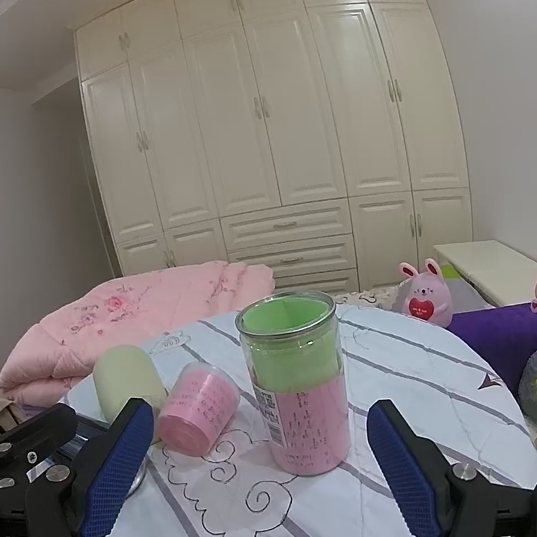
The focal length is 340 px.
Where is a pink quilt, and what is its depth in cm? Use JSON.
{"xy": [57, 352], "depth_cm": 97.3}
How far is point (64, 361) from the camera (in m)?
0.961
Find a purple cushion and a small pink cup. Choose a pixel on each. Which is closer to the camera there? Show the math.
Purple cushion: pixel (506, 334), depth ≈ 59.5 cm
Small pink cup: pixel (204, 397), depth ≈ 29.7 cm
Comparison: 29.7 < 59.5
Closer to the camera: small pink cup
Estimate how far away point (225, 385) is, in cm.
31.3
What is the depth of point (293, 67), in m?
1.609
